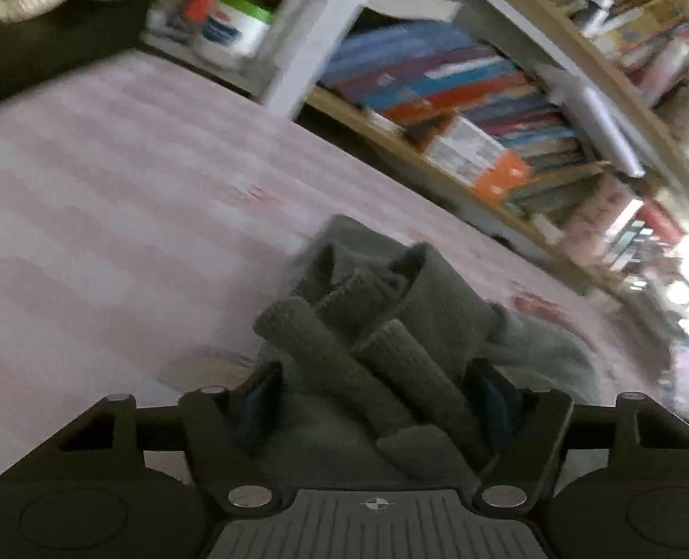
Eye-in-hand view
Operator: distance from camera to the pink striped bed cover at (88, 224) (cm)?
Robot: 20.1
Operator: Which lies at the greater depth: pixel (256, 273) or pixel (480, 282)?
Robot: pixel (480, 282)
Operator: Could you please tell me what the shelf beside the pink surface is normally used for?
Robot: A shelf is normally used for storing and organising things such as books.
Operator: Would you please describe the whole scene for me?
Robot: A crumpled grey-green cloth lies on a pink and white striped surface, just in front of the dark gripper at the bottom of the photo. Behind it is a shelf packed with colourful books or similar items, along with other clutter. The view is tilted and somewhat blurry.
